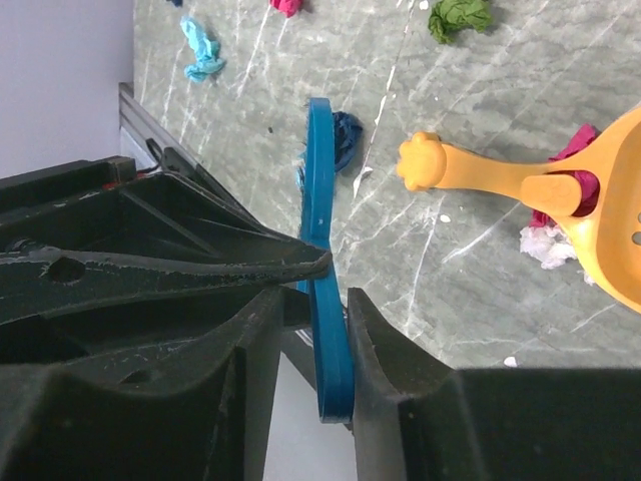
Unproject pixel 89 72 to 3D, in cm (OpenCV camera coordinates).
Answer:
(-36.6, -26.6, 69.1)

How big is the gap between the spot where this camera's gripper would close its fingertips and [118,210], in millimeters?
77

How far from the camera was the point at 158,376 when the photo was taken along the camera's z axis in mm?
73

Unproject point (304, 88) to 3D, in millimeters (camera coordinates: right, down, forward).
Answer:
(-14, -135, 387)

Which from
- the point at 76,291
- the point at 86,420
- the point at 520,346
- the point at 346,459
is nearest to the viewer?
the point at 86,420

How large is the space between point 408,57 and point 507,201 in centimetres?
12.1

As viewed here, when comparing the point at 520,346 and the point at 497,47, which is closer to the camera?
the point at 497,47

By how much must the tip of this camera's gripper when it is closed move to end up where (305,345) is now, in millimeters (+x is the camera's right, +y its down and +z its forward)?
(-13, 93, 314)

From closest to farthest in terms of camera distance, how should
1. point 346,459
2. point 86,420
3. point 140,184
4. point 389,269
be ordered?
point 86,420 < point 140,184 < point 389,269 < point 346,459

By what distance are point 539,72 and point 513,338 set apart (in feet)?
0.540

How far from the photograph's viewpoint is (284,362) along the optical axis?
507mm

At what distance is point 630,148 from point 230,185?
414 mm

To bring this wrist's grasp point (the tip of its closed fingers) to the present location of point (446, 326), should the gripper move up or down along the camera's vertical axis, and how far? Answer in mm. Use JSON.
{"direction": "down", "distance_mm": 46}

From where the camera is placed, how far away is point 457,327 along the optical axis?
31.6 cm

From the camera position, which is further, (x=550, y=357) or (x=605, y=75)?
(x=550, y=357)

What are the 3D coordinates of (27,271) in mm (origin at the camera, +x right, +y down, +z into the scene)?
(-80, 8, 119)

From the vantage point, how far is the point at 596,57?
0.704ft

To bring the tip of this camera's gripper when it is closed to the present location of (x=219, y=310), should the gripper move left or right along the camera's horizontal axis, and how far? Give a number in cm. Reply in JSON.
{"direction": "left", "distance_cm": 3.2}

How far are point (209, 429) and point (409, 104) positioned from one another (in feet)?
0.933

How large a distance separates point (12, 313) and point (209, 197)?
77 mm

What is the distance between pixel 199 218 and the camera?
0.173m

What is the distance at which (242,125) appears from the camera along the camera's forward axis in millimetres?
478

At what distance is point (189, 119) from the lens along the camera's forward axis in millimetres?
571

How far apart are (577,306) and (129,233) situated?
0.785 ft

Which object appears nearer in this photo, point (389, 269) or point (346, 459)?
point (389, 269)

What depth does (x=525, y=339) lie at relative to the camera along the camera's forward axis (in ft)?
0.908

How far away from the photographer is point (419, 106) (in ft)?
0.989
